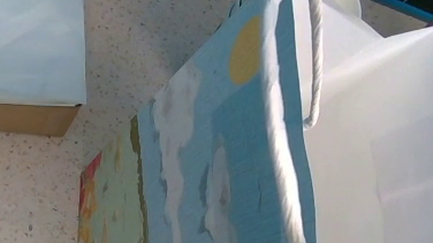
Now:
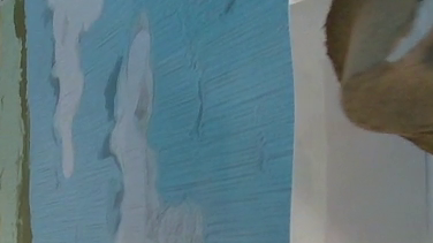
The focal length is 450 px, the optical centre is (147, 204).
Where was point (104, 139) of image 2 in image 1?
[200, 220]
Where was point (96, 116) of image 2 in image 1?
[194, 206]
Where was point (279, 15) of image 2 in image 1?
[298, 139]
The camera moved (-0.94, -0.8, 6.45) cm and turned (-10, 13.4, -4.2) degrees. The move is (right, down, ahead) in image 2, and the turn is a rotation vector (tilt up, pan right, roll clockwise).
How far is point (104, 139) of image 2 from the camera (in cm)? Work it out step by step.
In image 1: (200, 220)
Lens distortion: small
With the camera's turn undone = (200, 220) rotated by (10, -13.4, 4.2) degrees = (96, 141)
Disparity in x = 96 − 104 = -8 px, too small to triangulate
Depth ≈ 13.6 cm
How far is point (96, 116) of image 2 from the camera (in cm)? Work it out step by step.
In image 1: (194, 206)
Lens distortion: small
With the camera's turn undone = (194, 206) rotated by (10, -13.4, 4.2) degrees = (91, 126)
Disparity in y = 126 − 116 = 10 px
Pixels from centre = 126 − 204 = -78 px
Depth = (focal length × move down − pixels from centre × move ahead) / disparity = (450 × (-0.8) − (-78) × 6.45) / 10 = (-360 − (-503.1)) / 10 = 143.1 / 10 = 14.3 cm
